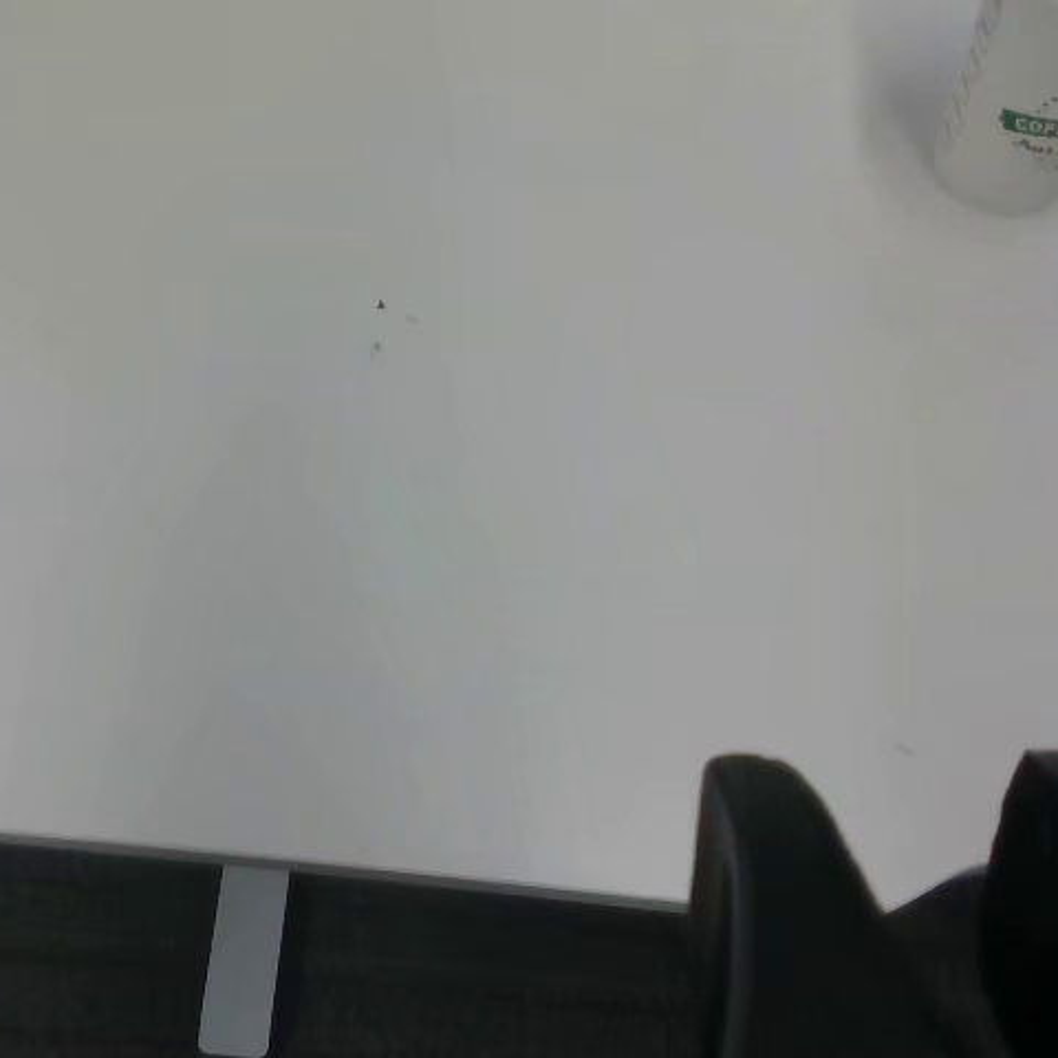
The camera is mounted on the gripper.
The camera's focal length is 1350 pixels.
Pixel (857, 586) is 0 centimeters above the work surface.
